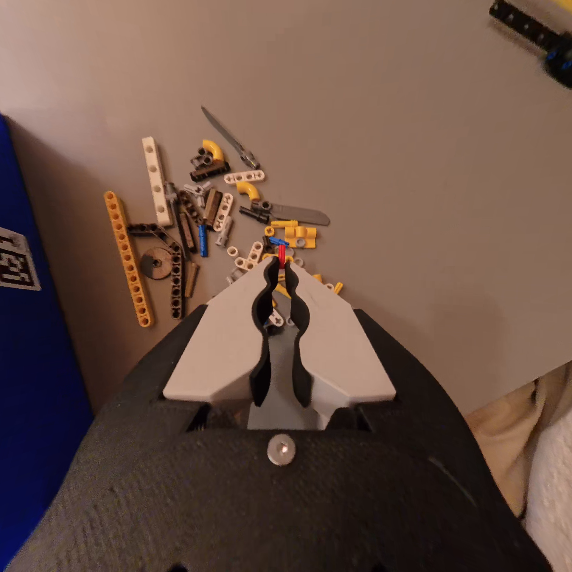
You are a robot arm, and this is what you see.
<question>How far does the surface at (195, 53) sit from the surface at (102, 323)?</question>
<answer>23.2cm.</answer>
<question>Estimate the distance between the camera and the surface at (360, 376).</question>
<answer>6.9cm.</answer>
<question>What's the range from the camera to the surface at (329, 7)?</question>
<answer>21.6cm.</answer>
<question>Is the surface at (525, 521) less than 10cm away from where the picture was taken? Return a boolean.</question>
<answer>False</answer>
